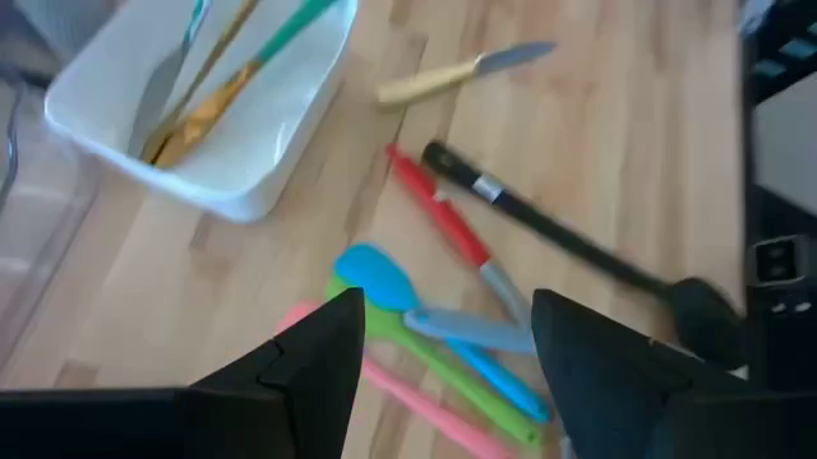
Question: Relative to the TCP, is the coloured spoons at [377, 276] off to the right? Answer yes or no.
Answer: no

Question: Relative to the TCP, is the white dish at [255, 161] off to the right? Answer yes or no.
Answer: no

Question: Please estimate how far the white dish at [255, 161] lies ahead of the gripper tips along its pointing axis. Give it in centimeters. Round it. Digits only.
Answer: 24

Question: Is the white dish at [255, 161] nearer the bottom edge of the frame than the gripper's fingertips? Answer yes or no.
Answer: no

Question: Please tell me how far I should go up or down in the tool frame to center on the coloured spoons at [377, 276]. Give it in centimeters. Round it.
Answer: 9 down

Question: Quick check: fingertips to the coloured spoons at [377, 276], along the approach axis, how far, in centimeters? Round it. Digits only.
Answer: 20

